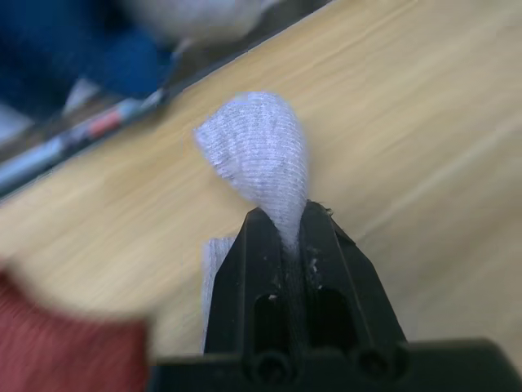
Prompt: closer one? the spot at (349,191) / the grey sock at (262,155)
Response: The grey sock at (262,155)

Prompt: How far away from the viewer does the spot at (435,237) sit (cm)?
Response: Roughly 10.7 centimetres

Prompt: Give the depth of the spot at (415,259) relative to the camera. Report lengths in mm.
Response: Roughly 105 millimetres

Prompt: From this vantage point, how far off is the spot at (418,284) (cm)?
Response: Roughly 10.2 centimetres

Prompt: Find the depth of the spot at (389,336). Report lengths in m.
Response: Roughly 0.058 metres

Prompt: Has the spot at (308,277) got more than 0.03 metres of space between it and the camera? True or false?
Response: True

